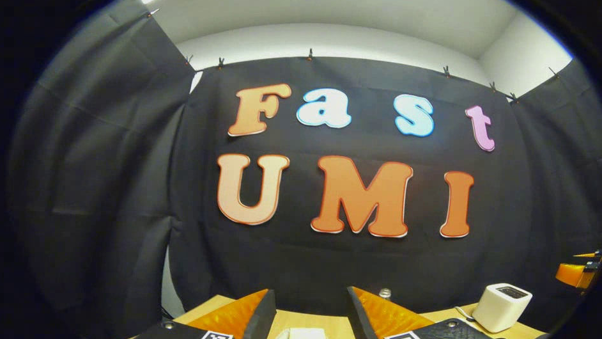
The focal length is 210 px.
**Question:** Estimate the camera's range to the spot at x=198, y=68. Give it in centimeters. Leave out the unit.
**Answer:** 118.9

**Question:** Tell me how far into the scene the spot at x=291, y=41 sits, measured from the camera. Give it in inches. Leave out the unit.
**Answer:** 47.5

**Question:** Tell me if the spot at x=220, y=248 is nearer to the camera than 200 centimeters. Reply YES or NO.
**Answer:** YES

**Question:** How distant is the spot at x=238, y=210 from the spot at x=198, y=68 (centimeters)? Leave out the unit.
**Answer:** 121.6

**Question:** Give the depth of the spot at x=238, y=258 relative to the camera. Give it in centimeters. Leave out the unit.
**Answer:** 76.6

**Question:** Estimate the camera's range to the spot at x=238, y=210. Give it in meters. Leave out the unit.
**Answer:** 0.803

